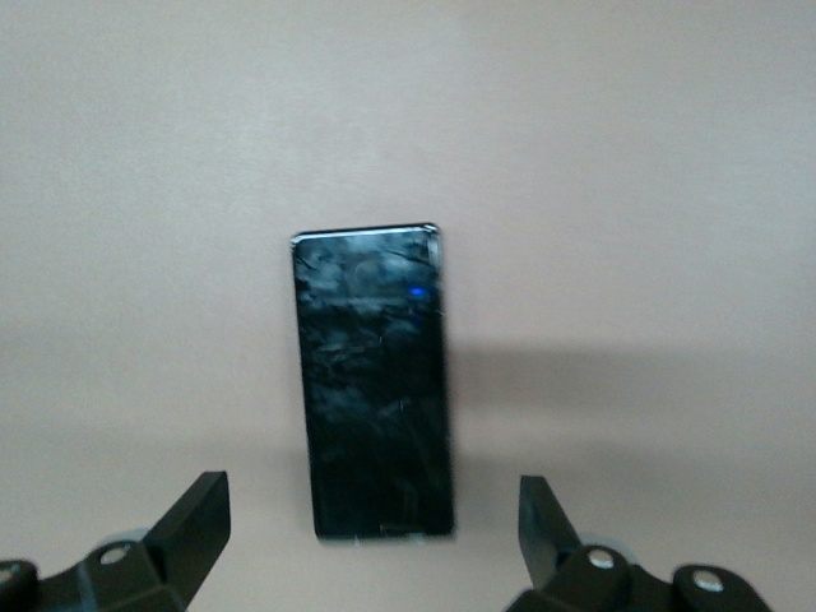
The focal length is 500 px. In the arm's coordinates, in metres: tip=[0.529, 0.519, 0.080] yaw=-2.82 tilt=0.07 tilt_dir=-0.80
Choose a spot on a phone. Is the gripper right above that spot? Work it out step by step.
Phone: pixel (375, 381)
Going straight down, the gripper lands at: (391, 427)
Offset right in the picture ≈ -0.008 m
Offset up in the picture ≈ 0.022 m
Picture right, in the arm's axes = (cos(yaw), sin(yaw)) = (cos(-2.82), sin(-2.82)) = (-0.949, -0.316)
Picture up, in the arm's axes = (-sin(yaw), cos(yaw)) = (0.316, -0.949)
Move = offset right × picture right + offset up × picture up = -0.008 × (-0.949, -0.316) + 0.022 × (0.316, -0.949) = (0.015, -0.018) m
New position = tip + move = (0.529, 0.519) + (0.015, -0.018) = (0.544, 0.501) m
Length of the move = √(0.015² + (-0.018)²) = 0.023 m
Lined up (within 0.02 m)? 0.023 ≥ 0.02, so no
